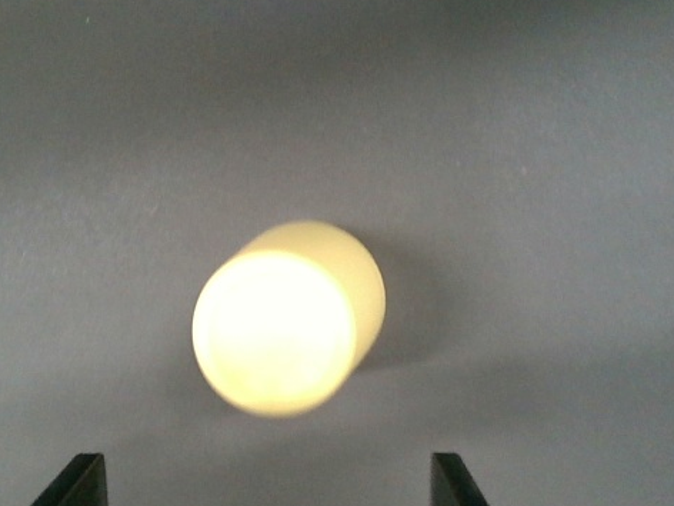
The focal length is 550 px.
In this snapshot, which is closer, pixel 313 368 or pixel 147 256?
pixel 313 368

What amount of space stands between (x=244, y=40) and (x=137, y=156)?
75 millimetres

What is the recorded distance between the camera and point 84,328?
270 millimetres

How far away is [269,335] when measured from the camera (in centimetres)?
17.5

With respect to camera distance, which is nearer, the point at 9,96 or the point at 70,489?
the point at 70,489

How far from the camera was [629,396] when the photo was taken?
0.260 m

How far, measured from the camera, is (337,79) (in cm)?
25.8

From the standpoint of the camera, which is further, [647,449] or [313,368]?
[647,449]

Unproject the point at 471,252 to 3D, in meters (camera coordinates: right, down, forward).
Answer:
(0.061, 0.000, 0.259)

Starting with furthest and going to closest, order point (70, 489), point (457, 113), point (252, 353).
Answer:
point (457, 113) > point (252, 353) > point (70, 489)

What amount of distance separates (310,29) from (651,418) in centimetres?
23.7

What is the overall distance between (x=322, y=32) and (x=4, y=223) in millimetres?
183

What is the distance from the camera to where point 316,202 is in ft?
0.857

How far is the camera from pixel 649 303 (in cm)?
25.7

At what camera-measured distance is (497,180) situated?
0.257 metres

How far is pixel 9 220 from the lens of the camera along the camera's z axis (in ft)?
0.879

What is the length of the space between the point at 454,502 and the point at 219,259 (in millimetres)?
172

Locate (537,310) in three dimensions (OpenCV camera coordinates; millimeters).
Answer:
(91, 27, 260)

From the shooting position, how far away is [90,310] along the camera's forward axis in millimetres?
269

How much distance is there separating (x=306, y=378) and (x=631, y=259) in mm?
166

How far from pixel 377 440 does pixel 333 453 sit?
0.023 meters

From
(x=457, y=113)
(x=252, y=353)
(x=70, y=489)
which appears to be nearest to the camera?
(x=70, y=489)

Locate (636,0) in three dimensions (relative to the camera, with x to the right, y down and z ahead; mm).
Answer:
(127, -108, 251)
